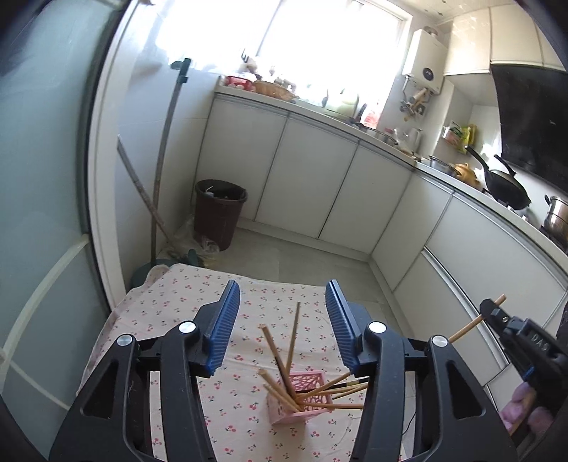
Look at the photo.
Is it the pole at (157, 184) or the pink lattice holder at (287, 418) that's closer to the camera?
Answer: The pink lattice holder sits closer.
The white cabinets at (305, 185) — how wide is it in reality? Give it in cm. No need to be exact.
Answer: I'd estimate 40 cm.
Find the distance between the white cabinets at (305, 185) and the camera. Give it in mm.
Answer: Its depth is about 1182 mm.
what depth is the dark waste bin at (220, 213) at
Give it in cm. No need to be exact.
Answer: That's 95 cm.
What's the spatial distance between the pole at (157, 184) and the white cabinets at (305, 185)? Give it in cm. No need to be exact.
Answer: It comes to 81 cm.
